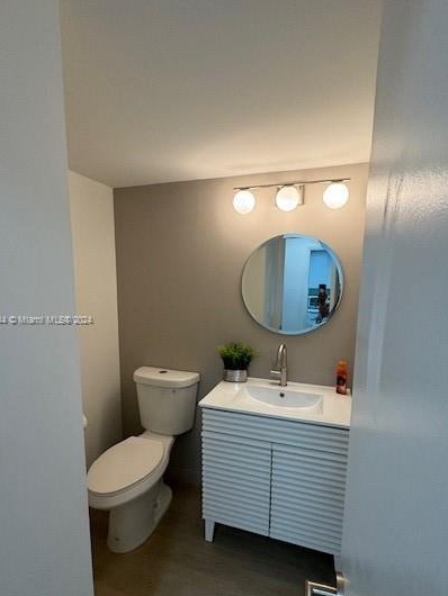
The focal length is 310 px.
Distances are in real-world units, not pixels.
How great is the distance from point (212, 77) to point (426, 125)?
0.98m

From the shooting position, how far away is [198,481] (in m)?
2.09

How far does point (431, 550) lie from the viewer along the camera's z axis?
229 millimetres

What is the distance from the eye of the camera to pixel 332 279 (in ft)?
5.83

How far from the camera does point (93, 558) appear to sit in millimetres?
1524

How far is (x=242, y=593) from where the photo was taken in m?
1.33

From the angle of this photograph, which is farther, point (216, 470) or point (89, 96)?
point (216, 470)

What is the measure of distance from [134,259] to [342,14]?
170 cm

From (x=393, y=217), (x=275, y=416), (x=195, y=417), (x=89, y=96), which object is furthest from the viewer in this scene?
(x=195, y=417)

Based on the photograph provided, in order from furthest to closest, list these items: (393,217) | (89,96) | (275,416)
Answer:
(275,416)
(89,96)
(393,217)

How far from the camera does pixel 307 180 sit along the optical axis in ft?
5.91

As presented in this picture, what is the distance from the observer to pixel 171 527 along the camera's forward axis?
172cm

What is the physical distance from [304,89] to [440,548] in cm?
128

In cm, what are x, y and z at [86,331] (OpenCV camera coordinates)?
(-86, 22, 194)

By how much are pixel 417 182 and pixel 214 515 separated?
1811 millimetres

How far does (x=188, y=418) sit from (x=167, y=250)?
1.14m

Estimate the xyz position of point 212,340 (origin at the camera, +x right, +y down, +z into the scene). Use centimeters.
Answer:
(-8, 29, 202)

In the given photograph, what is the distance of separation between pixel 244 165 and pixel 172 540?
7.08 ft

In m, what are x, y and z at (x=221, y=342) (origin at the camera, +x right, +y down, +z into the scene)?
(-0.02, 0.30, 2.01)

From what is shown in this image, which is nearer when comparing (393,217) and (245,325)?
(393,217)

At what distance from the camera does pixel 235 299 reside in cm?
197

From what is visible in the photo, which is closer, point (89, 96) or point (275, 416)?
point (89, 96)

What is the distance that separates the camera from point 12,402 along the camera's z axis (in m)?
0.68
